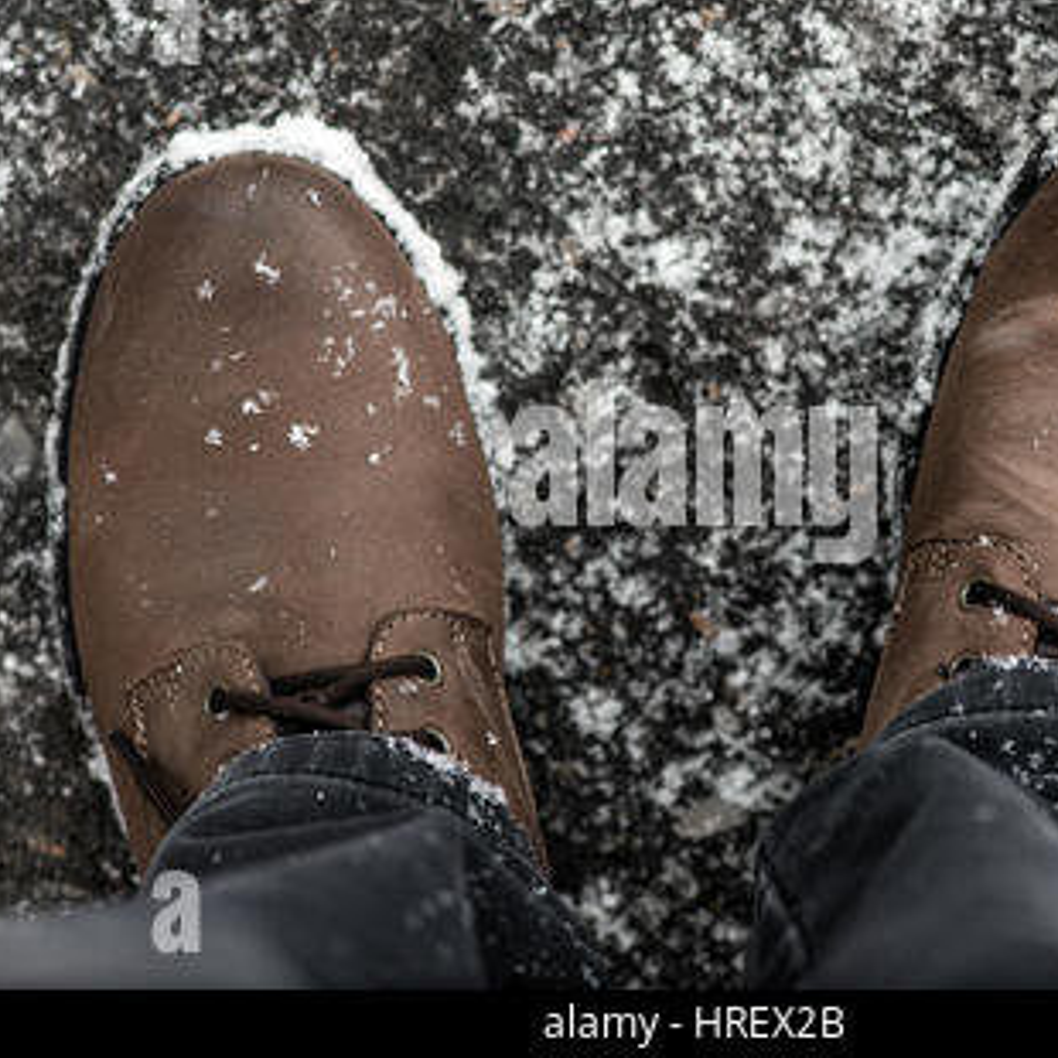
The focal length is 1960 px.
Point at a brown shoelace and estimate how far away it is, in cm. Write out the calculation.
Pixel: (284, 708)
Edges: (131, 773), (431, 656)
Size in the image = √((431 − 131)² + (773 − 656)²) = 322 px
Actual size ≈ 7.6 cm
Distance from the camera = focal length × actual size ÷ size in the image = 1960 × 7.6 ÷ 322 = 46.3 cm
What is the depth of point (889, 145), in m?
0.49
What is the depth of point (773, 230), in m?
0.49
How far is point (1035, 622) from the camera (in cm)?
45.9
